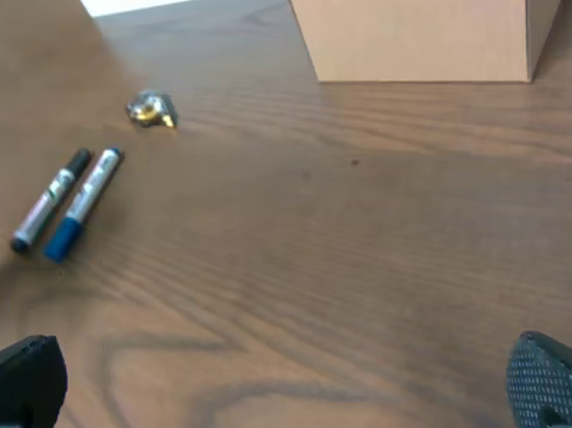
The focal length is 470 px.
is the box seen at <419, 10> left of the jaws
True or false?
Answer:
false
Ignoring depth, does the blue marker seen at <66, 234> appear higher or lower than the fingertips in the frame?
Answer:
higher
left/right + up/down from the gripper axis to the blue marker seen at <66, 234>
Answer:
left: 19.2 centimetres, then down: 12.8 centimetres
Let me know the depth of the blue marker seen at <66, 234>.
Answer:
approx. 41.0 centimetres
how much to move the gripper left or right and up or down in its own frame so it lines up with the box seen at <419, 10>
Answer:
right: 10.1 centimetres, then up: 5.4 centimetres
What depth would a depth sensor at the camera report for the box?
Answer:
approx. 35.0 centimetres
